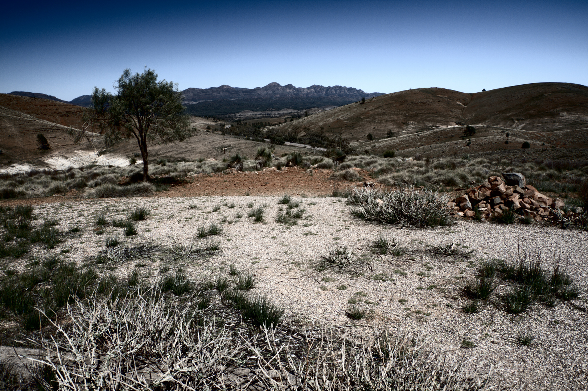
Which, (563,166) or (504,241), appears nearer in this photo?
(504,241)

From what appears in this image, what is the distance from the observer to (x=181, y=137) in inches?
650

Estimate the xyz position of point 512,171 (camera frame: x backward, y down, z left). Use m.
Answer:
(-16.23, -1.50, -13.36)

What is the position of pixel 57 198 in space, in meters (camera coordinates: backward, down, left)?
(-11.87, 0.14, 10.54)

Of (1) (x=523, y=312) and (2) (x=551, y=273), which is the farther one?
(2) (x=551, y=273)

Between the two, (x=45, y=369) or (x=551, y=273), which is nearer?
(x=45, y=369)

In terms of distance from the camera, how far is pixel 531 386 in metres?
2.59

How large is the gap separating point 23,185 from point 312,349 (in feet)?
69.9

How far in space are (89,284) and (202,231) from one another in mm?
2698

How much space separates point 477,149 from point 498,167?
79.4ft

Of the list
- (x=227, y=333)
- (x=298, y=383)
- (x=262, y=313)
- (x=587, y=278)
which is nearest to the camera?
(x=298, y=383)

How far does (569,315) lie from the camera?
353cm

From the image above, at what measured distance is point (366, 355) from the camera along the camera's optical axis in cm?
231

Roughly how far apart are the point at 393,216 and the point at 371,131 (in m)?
71.2

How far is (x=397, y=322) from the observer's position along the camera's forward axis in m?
3.47

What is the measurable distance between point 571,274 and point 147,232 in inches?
350

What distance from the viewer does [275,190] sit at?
12438mm

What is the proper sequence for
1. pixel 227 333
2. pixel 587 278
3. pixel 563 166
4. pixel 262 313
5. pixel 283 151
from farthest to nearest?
1. pixel 283 151
2. pixel 563 166
3. pixel 587 278
4. pixel 262 313
5. pixel 227 333

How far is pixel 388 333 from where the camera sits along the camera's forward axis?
3.20 metres

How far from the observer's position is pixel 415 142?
2040 inches

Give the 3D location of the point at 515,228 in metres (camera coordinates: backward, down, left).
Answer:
(-6.81, 0.86, -5.68)

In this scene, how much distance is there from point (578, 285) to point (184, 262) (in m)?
6.76

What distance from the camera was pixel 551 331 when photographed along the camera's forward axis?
3.27 meters
